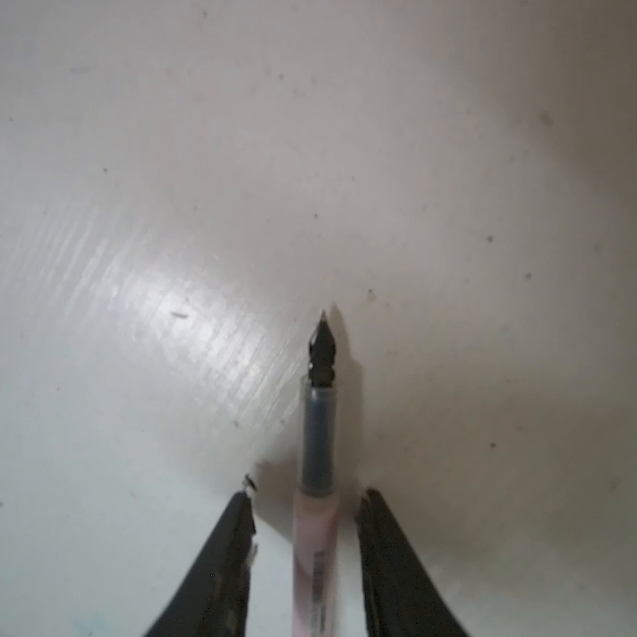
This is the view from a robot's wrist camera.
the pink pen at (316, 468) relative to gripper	0.1 inches right, 0.6 inches up, 0.0 inches forward.
